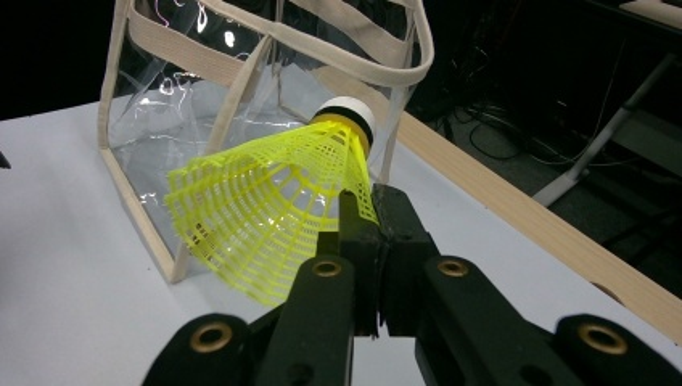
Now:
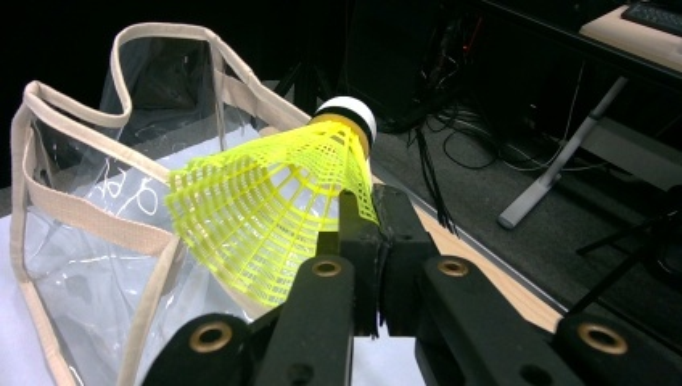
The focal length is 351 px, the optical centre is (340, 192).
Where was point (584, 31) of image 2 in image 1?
[624, 7]
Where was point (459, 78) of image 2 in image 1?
[489, 72]
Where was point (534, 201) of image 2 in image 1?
[560, 193]
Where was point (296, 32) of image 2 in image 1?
hidden
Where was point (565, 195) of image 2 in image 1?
[592, 191]
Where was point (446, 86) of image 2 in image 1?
[475, 79]
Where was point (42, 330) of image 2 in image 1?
[121, 182]
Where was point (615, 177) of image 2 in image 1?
[646, 178]
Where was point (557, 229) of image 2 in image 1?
[582, 221]
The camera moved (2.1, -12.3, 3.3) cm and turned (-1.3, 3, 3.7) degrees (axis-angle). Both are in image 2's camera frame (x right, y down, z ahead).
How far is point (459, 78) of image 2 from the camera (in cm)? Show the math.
Same point in image 1: (489, 72)
Lens distortion: small
Corrected for the turn = (489, 72) rotated by (1.3, -3, -3.7) degrees = (461, 57)
Disparity in y = 57 - 78 = -21 px
Pixels from centre = 57 - 192 = -135 px
Depth = (focal length × move down - pixels from centre × move ahead) / disparity = (351 × (-12.3) - (-135) × 3.3) / (-21) = (-4317.3 - (-445.5)) / (-21) = -3871.8 / (-21) = 184.4 cm
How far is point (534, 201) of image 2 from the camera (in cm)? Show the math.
Same point in image 1: (560, 193)
Lens distortion: small
Corrected for the turn = (560, 193) rotated by (1.3, -3, -3.7) degrees = (535, 172)
Disparity in y = 172 - 201 = -29 px
Pixels from centre = 172 - 192 = -20 px
Depth = (focal length × move down - pixels from centre × move ahead) / disparity = (351 × (-12.3) - (-20) × 3.3) / (-29) = (-4317.3 - (-66)) / (-29) = -4251.3 / (-29) = 146.6 cm
